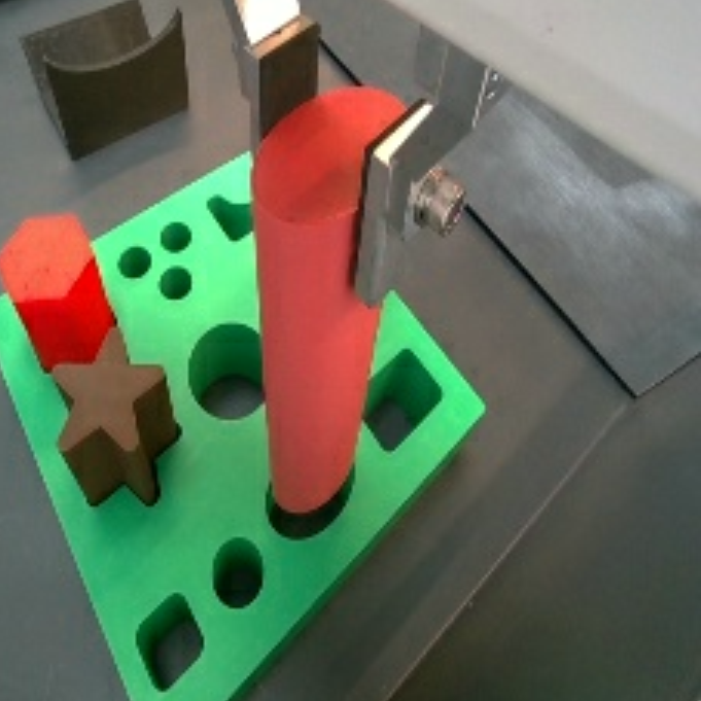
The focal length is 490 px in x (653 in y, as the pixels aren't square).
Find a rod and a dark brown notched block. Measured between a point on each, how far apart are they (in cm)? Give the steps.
Rod: pixel (313, 310), depth ≈ 14.2 cm
Dark brown notched block: pixel (103, 72), depth ≈ 40.8 cm
Offset across the image ≈ 23.0 cm
Depth offset = 40.8 - 14.2 = 26.6 cm
Distance = √(offset across the image² + depth offset²) = √(23.0² + 26.6²) = 35.2 cm
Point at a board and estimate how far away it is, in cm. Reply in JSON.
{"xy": [436, 418], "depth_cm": 29.6}
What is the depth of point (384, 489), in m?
0.273
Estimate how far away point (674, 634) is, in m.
0.174
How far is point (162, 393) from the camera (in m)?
0.242
